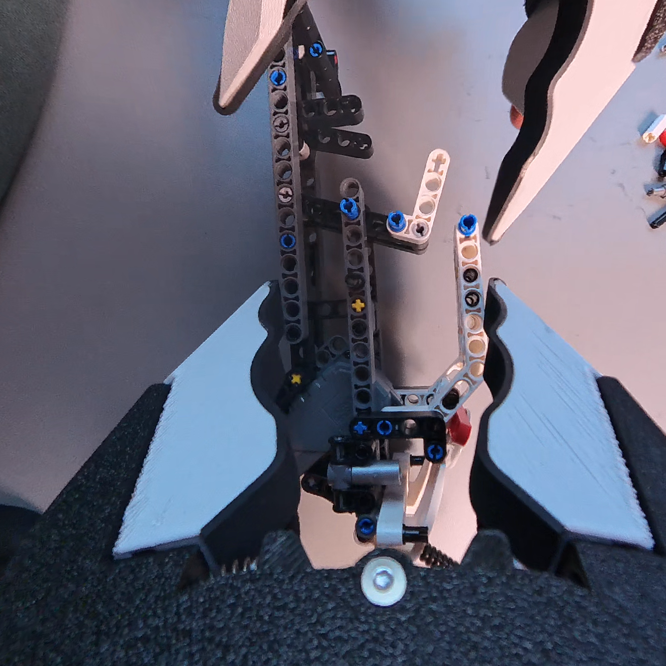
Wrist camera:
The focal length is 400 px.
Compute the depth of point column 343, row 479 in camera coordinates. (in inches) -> 5.1in
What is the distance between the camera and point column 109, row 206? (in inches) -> 8.0in
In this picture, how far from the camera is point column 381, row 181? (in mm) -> 204mm
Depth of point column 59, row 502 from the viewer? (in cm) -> 7.3cm
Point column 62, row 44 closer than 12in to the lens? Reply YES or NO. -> YES
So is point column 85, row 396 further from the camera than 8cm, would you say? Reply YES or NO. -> YES
